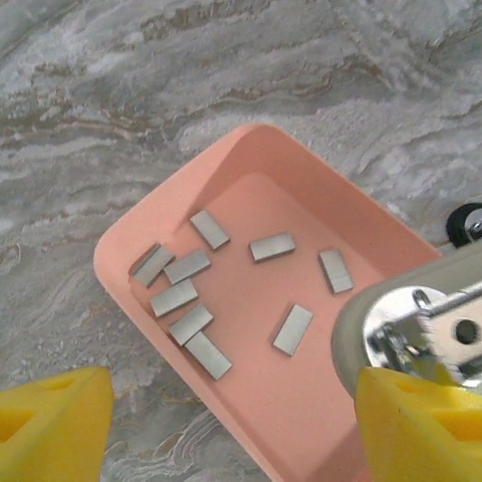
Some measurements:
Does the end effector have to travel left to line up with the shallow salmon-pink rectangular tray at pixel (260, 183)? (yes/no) No.
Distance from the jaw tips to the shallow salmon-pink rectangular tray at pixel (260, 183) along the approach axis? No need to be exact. Looks like 0.18 m.
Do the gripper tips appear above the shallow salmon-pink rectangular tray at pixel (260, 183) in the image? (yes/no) No.
